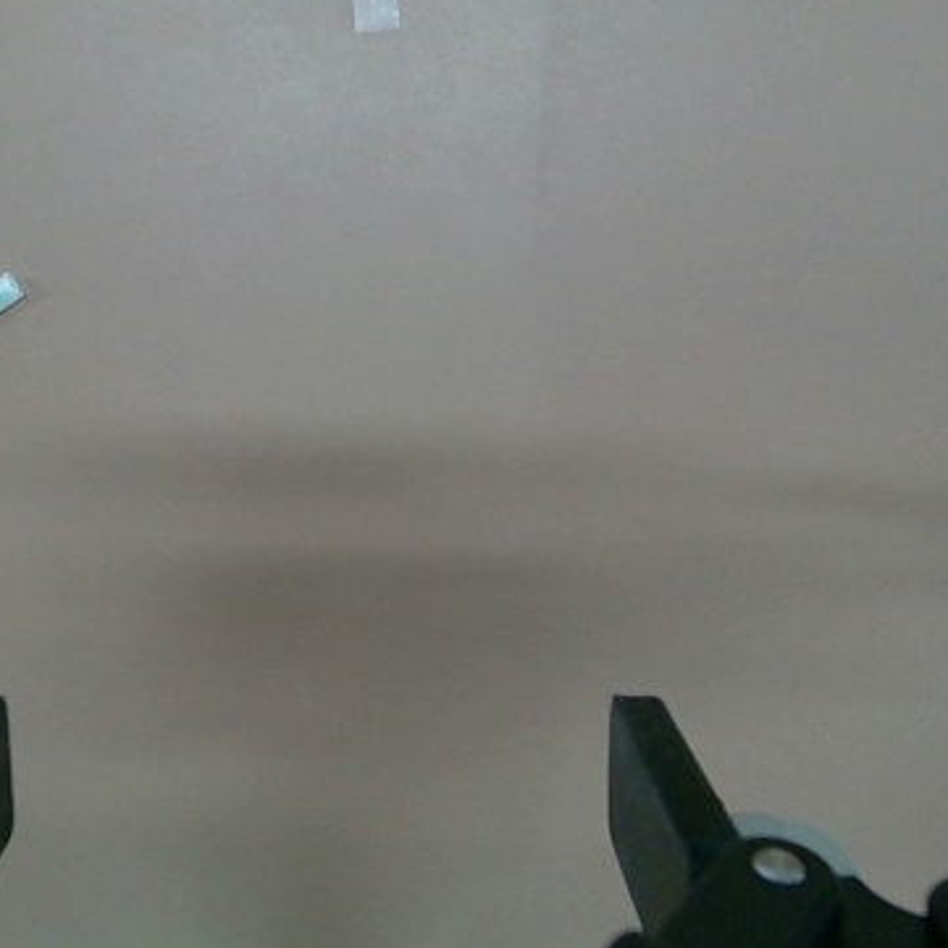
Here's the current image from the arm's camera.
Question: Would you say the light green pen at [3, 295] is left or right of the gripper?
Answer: Left, no doubt.

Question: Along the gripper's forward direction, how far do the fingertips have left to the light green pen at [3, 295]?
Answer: 0.40 m from the fingertips.

